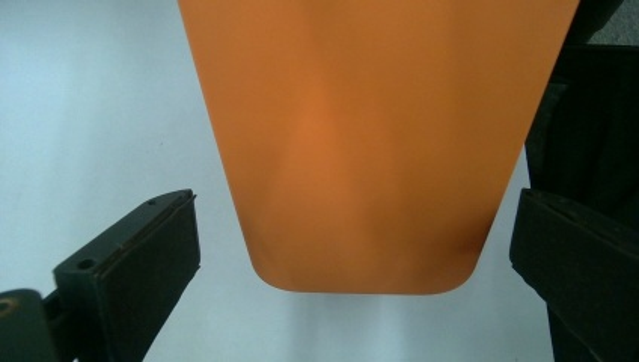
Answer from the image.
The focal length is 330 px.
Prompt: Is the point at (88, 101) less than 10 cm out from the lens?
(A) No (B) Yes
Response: A

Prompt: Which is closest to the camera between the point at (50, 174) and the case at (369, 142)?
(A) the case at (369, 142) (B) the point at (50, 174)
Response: A

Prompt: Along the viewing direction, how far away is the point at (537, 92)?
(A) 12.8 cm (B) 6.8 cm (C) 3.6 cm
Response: B

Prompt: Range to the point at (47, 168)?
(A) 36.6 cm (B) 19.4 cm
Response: B

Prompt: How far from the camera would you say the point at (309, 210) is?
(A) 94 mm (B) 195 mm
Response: A

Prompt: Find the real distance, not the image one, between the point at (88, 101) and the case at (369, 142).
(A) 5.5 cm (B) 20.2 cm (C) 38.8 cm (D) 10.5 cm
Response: B

